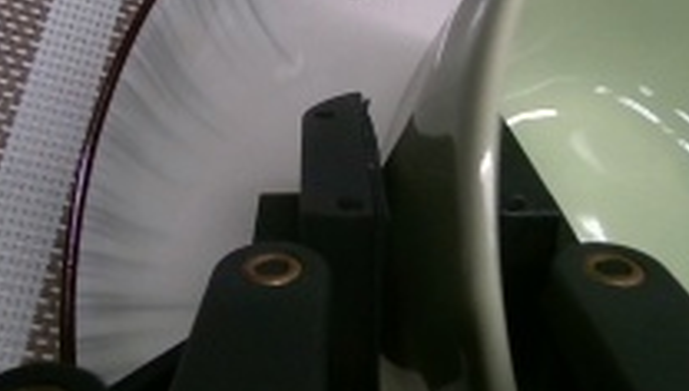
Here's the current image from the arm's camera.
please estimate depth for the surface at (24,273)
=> I'd estimate 11.4 cm.
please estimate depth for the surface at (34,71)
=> Estimated at 12.0 cm.
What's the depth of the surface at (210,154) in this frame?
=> Roughly 11.7 cm.
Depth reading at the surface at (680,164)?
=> Roughly 14.0 cm from the viewpoint.
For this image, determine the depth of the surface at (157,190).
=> The camera is 10.7 cm from the surface at (157,190).
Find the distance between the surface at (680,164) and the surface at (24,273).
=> The distance is about 12.0 cm.
